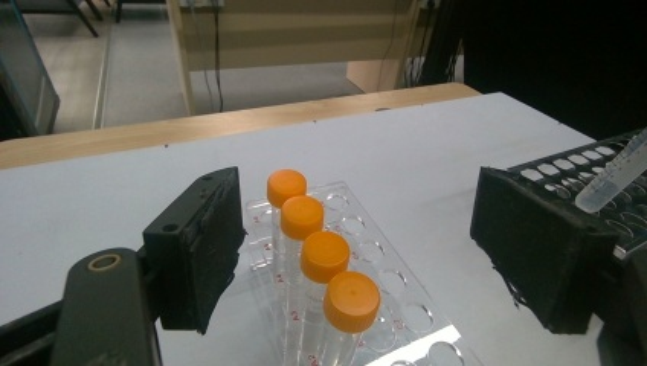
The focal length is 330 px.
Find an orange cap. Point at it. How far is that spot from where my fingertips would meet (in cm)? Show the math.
Where the fingertips would meet: at (352, 189), depth: about 11.2 cm
Orange cap: at (351, 299), depth: about 12.3 cm
Ahead = object depth - fingertip depth = 12.3 - 11.2 = 1.1 cm
Right of the fingertips: about 0.1 cm
Down from the fingertips: about 4.1 cm
Distance = sqrt(ahead^2 + right^2 + down^2) = sqrt(1.1^2 + 0.1^2 + 4.1^2) = 4.2 cm
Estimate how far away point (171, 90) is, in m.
2.087
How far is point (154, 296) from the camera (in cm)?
6.6
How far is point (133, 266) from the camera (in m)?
0.061
